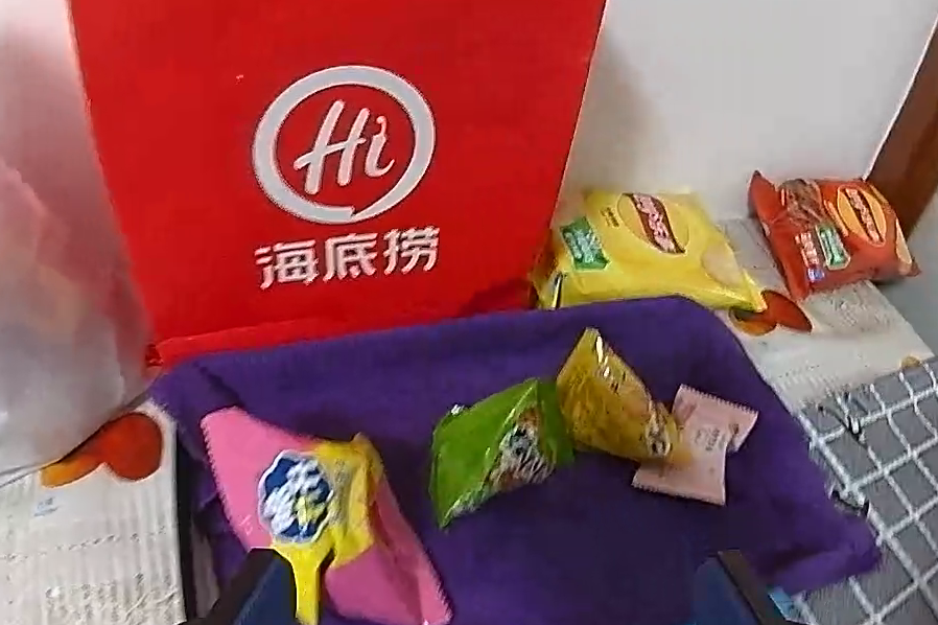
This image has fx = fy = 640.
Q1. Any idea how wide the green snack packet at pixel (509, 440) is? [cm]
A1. 5 cm.

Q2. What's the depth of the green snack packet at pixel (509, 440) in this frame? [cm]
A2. 30 cm.

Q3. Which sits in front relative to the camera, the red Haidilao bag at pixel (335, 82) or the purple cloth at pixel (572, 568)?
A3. The red Haidilao bag.

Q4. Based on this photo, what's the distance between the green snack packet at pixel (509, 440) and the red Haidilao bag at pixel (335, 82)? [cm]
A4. 18 cm.

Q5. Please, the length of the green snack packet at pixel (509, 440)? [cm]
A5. 7 cm.

